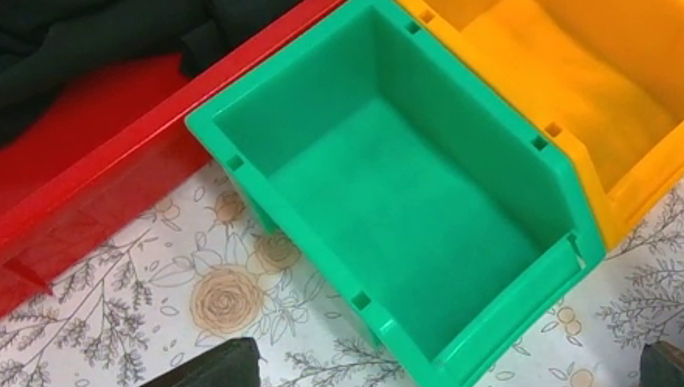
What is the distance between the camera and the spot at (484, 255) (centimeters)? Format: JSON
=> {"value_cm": 36.7}
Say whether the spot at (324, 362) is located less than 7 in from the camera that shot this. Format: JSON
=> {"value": false}
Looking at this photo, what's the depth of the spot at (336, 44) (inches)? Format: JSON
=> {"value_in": 14.0}
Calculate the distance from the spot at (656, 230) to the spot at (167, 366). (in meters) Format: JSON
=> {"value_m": 0.282}
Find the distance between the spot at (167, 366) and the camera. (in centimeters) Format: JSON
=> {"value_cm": 36.7}
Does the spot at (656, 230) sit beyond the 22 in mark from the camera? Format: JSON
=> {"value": false}
